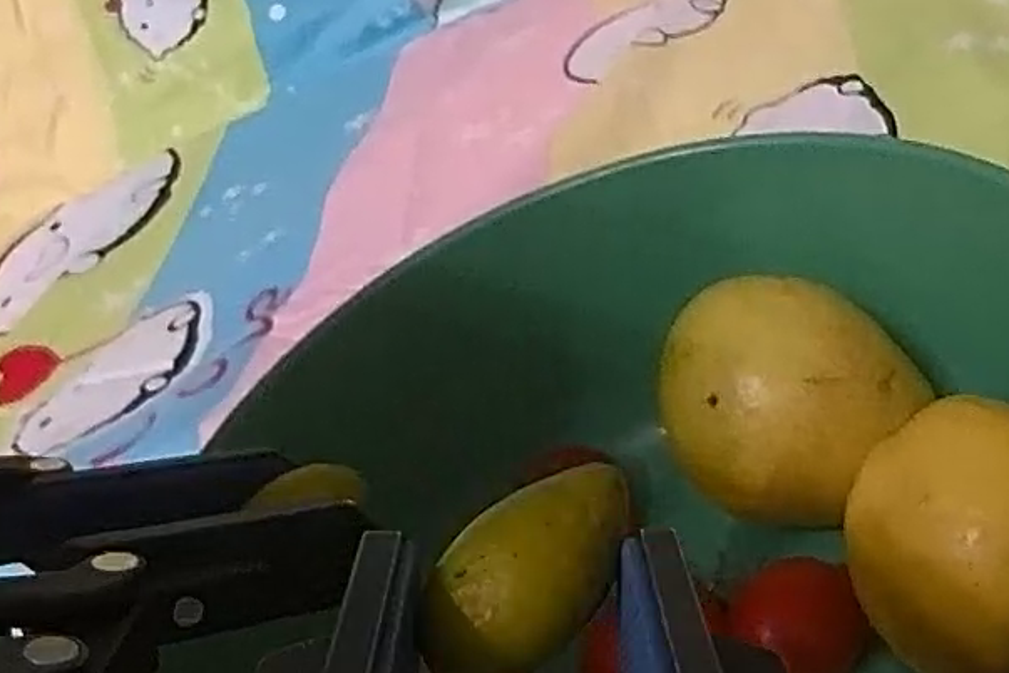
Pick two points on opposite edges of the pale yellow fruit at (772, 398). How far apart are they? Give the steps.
Real size ≈ 5.2 cm
Endpoints: (702, 493), (846, 299)
Apparent size = sqrt((846 - 702)^2 + (493 - 299)^2) = 242 px
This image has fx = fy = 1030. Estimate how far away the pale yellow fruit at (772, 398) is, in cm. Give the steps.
Depth = focal length * real size / apparent size = 1030 * 5.2 / 242 = 22.1 cm
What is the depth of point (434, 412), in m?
0.260
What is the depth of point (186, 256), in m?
0.502
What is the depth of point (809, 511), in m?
0.215
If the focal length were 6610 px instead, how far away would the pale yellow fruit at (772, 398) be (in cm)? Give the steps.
Depth = focal length * real size / apparent size = 6610 * 5.2 / 242 = 142.0 cm
